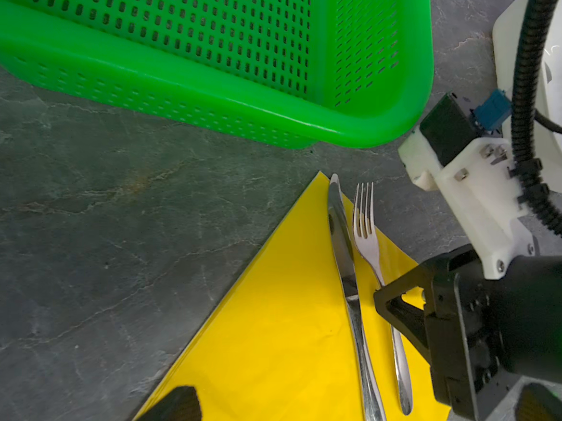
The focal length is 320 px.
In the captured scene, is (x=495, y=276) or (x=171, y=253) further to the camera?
(x=171, y=253)

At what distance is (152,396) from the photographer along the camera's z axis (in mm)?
195

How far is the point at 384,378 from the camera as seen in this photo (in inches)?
9.12

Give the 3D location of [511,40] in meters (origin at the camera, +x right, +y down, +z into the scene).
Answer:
(0.275, -0.192, 0.345)

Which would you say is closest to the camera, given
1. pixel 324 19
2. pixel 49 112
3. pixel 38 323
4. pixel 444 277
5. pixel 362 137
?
pixel 444 277

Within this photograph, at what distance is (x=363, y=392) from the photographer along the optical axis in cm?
22.3

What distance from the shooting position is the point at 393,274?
25.6 cm

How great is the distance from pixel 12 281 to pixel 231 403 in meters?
0.127

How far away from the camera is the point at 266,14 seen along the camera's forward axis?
27.1 centimetres

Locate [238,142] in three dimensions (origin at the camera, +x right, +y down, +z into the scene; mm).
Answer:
(-27, -45, 246)

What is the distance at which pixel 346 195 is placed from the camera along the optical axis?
26.3 cm

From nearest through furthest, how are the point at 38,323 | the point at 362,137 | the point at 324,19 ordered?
the point at 362,137 < the point at 38,323 < the point at 324,19

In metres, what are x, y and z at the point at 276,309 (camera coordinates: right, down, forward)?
(-0.001, 0.062, 0.223)

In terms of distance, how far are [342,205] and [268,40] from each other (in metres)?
0.134

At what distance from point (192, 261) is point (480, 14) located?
0.452 m

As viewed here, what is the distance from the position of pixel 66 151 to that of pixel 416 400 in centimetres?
28.1

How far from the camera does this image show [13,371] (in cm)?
18.5

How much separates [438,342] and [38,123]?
24.1 centimetres

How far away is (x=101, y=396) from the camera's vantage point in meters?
0.191

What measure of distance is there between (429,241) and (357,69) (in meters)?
0.153

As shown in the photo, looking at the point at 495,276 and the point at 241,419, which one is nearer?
the point at 495,276

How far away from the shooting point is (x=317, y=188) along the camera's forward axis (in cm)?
25.5

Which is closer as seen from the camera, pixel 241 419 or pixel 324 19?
pixel 241 419
